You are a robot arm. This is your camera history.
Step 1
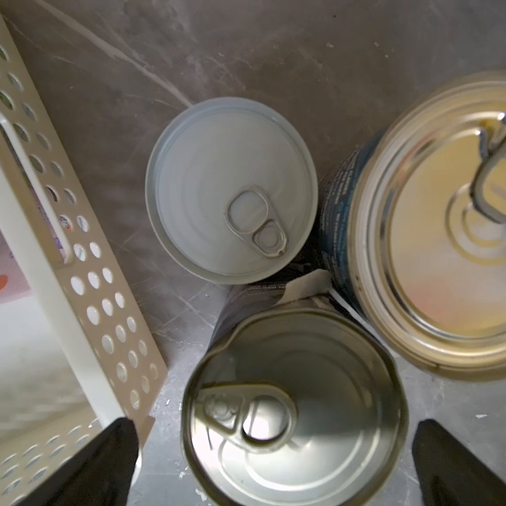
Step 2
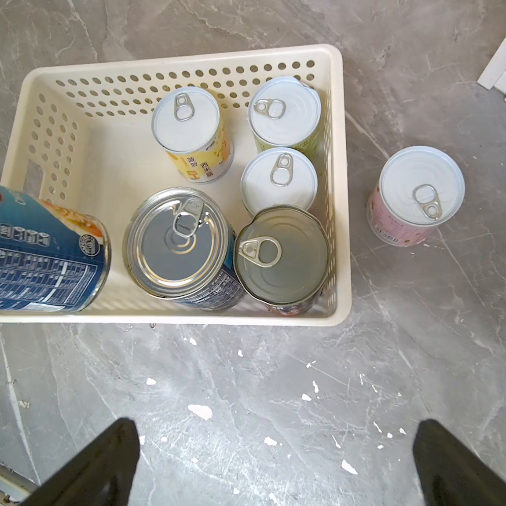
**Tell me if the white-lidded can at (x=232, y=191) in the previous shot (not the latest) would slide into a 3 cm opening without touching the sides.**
No

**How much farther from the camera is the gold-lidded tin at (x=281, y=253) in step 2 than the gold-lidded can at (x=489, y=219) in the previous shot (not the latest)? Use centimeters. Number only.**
13.7

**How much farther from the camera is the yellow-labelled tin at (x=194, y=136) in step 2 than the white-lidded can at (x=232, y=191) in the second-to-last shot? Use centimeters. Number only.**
17.8

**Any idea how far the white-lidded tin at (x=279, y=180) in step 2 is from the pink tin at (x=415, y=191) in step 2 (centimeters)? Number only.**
12.7

